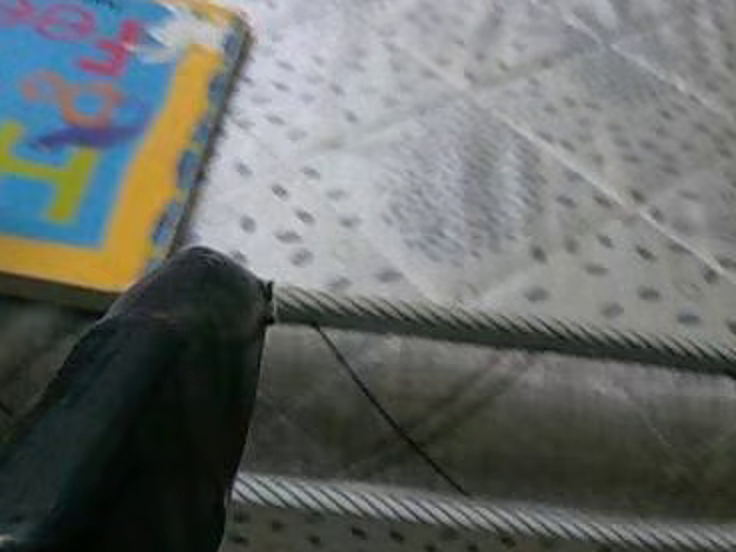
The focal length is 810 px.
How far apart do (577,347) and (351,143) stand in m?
0.134

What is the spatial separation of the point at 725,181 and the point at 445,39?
0.525 feet

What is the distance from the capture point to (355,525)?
12.20 inches

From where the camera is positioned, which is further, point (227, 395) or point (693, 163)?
point (693, 163)

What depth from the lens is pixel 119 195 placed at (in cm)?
30.0

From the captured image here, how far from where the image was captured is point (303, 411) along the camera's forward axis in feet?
0.928

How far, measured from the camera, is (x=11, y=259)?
0.894 ft

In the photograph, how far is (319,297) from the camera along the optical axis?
284 millimetres

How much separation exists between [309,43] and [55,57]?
0.380ft

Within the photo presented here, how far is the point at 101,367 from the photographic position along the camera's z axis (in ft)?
0.230

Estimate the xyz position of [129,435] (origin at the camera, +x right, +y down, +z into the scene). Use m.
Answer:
(-0.018, 0.012, 0.066)

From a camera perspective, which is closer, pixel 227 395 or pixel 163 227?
pixel 227 395

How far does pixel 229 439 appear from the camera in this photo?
0.291ft

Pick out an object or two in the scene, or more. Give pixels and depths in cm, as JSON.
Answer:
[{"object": "book", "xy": [13, 111], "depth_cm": 31.9}]

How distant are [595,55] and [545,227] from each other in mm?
149

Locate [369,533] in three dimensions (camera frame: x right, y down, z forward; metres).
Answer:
(0.001, 0.098, 0.313)

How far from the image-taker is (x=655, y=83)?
0.397 m

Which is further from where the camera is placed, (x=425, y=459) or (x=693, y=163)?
(x=693, y=163)
